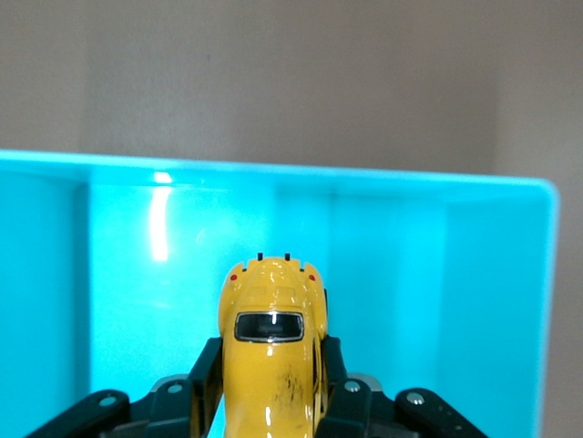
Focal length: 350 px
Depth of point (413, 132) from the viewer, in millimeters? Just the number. 287
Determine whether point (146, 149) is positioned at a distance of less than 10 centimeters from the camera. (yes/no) No
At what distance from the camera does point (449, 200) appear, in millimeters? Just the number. 282
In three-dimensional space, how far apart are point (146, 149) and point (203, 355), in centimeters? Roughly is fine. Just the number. 17
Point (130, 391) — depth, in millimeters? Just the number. 267
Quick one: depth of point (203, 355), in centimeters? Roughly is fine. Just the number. 14
